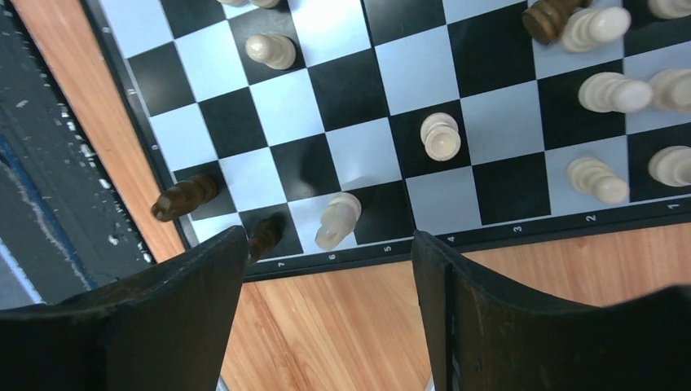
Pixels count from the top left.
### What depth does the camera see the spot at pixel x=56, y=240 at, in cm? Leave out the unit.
25.6

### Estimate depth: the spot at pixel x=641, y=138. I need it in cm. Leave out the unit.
14.6

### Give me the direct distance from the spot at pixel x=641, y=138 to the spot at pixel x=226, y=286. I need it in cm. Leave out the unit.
17.7

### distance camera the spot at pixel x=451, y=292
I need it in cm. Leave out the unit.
9.3

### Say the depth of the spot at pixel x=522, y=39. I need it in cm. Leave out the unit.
14.3

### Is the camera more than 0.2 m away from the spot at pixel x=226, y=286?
Nope.

